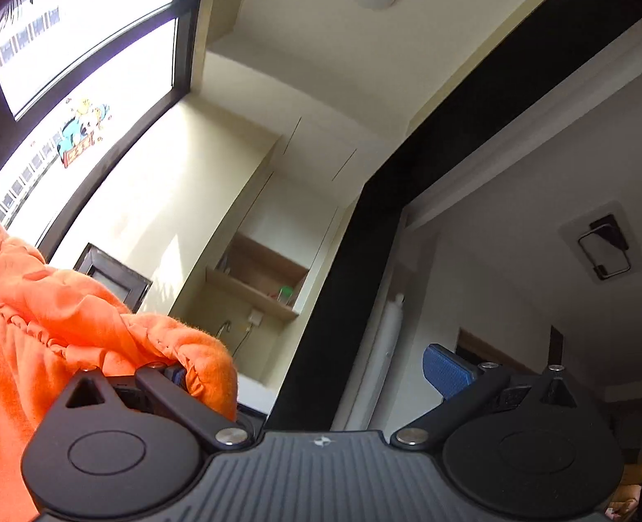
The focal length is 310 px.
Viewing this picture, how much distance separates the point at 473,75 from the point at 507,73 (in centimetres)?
17.1

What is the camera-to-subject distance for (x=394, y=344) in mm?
1975

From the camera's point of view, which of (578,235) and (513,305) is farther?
(513,305)

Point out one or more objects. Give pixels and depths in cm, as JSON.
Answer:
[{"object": "container", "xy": [286, 291], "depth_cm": 194.3}]

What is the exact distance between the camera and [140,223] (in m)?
1.386

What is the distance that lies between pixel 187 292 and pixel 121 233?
48.4 centimetres

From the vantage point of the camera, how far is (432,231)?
8.526 ft

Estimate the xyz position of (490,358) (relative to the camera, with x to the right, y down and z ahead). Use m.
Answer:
(1.642, 0.926, 2.533)

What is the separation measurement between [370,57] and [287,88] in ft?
1.553

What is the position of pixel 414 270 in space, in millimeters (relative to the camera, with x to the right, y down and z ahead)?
(782, 75, 2478)

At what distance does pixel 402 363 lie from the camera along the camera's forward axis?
210.6 cm

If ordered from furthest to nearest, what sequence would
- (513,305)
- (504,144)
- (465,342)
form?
(513,305)
(465,342)
(504,144)

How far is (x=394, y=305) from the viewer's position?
2.053 meters

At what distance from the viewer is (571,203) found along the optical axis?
1.659 metres

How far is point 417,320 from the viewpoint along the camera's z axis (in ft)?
7.473

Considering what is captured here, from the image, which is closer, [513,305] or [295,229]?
[295,229]

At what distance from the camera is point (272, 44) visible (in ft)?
4.675

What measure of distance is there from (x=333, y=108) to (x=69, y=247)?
1586mm
